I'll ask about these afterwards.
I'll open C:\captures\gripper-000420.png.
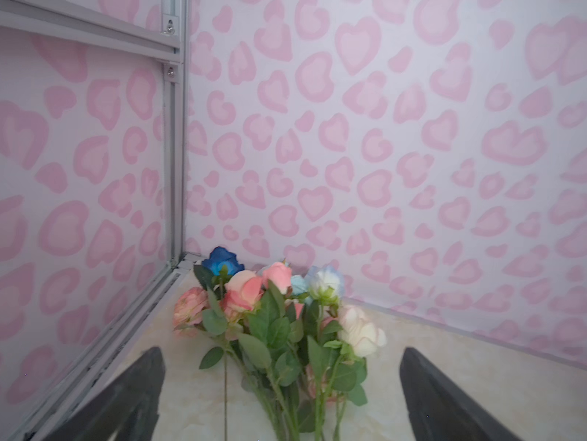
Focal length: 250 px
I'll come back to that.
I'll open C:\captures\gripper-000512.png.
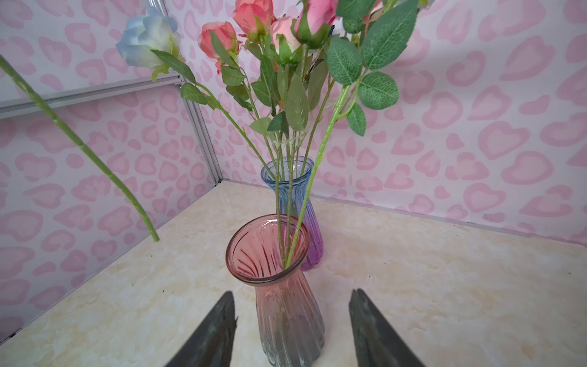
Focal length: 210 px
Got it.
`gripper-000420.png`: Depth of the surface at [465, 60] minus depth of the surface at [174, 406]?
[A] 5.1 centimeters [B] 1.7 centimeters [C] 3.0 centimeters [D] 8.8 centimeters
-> D
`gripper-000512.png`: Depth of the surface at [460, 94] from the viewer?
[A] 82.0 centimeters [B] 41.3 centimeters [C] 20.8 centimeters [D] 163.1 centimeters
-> B
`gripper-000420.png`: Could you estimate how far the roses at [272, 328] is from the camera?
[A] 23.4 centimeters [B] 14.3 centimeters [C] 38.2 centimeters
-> C
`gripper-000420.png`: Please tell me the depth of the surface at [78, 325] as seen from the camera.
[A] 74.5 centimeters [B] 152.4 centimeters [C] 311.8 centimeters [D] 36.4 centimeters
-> D
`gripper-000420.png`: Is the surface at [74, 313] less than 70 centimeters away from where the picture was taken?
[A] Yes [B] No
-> A
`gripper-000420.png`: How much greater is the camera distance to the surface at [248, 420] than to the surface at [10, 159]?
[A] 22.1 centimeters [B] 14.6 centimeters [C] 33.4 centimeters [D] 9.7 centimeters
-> D
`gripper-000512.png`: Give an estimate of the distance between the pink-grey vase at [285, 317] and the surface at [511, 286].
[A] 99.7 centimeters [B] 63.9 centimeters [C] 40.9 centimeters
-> C
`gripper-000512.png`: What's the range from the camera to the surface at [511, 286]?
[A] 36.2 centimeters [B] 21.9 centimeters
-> A
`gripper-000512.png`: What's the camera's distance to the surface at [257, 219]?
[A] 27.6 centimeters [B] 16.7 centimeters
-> A
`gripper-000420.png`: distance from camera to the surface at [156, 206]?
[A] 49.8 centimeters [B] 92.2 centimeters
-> A
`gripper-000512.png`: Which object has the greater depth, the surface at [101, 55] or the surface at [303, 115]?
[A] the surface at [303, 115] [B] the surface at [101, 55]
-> B
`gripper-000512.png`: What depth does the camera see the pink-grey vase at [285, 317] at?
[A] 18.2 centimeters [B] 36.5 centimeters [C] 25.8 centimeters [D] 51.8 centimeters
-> C
